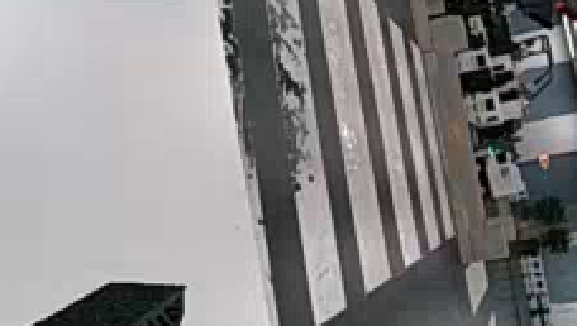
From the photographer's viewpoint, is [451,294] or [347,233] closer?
[347,233]

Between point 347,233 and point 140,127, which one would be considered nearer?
point 140,127

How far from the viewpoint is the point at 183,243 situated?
0.538 meters

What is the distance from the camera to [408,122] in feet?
16.454

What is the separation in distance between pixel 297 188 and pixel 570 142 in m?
12.402

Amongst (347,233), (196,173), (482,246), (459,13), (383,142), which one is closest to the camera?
(196,173)

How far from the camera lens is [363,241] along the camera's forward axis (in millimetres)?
3280

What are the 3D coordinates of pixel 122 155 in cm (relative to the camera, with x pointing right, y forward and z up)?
(-13.4, 48.7, 0.7)

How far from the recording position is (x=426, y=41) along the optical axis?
641.5 centimetres

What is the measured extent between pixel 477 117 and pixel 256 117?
7.267 meters

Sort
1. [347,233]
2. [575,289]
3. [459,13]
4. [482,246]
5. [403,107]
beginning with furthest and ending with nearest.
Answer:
1. [575,289]
2. [459,13]
3. [482,246]
4. [403,107]
5. [347,233]

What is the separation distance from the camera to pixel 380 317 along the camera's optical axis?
3318 mm

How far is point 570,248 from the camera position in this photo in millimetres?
13004

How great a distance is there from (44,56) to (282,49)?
2351mm

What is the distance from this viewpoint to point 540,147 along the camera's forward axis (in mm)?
13151

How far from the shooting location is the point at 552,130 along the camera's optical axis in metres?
13.009

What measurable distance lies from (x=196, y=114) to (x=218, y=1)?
1766 millimetres

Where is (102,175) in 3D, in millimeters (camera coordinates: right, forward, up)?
(-143, 465, -9)

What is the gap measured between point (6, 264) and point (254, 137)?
1932mm

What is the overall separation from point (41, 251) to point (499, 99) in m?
9.707

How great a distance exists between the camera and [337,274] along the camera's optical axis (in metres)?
2.840

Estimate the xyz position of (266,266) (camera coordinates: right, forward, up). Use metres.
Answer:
(-0.074, 2.219, -0.405)

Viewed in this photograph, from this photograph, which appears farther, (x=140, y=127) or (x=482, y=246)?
(x=482, y=246)
